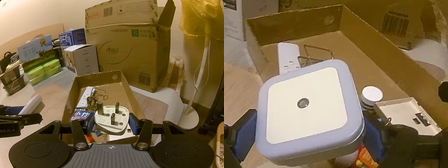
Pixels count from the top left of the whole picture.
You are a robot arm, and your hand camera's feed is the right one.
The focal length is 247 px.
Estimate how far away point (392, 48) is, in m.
0.403
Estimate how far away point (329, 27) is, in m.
0.523
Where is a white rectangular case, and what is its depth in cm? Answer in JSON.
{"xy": [407, 115], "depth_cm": 34.1}
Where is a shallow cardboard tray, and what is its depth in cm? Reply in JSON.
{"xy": [386, 47], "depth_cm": 41.5}
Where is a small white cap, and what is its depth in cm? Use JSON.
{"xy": [371, 93], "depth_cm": 34.1}
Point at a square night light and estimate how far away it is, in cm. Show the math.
Position in the image: (308, 111)
Edge pixels: (256, 129), (359, 101)
Size in pixels = sqrt((359 - 256)^2 + (129 - 101)^2) = 107 px
True size ≈ 5.9 cm
Depth = focal length * true size / size in pixels = 247 * 5.9 / 107 = 13.6 cm
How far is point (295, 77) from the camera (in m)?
0.155
